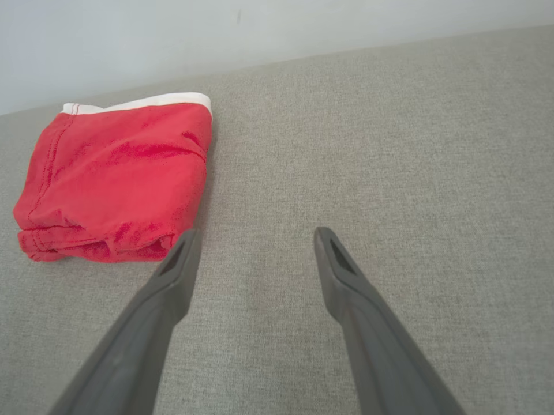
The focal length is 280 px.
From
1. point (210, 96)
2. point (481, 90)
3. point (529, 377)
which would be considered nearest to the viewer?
point (529, 377)

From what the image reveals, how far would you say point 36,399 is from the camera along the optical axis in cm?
17.4

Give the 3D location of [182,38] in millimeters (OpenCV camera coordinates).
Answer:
(-152, -274, 462)

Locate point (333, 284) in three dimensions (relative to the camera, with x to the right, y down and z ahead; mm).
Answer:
(17, 23, 84)

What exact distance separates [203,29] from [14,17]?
12.32 inches

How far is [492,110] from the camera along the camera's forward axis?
23.3 centimetres

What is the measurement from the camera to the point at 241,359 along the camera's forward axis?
164mm

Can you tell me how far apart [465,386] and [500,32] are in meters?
0.358

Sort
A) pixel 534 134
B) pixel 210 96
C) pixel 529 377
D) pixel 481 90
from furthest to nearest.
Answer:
pixel 210 96 > pixel 481 90 > pixel 534 134 > pixel 529 377

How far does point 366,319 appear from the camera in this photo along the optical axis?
0.232 feet

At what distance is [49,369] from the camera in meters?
0.182

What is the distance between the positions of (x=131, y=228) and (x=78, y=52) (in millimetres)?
484

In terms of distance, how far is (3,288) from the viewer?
22.3 centimetres

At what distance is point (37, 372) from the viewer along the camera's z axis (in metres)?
0.182

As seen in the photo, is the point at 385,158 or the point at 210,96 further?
the point at 210,96

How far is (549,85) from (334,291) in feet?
0.970

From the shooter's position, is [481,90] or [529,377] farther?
[481,90]

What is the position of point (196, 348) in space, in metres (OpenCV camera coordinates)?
(-0.052, 0.091, 0.172)

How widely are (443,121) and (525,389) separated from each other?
0.192m

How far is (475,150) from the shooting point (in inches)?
8.41

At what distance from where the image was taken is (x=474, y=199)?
0.631ft

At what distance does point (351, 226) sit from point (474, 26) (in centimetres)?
42.9

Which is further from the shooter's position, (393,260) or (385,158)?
(385,158)
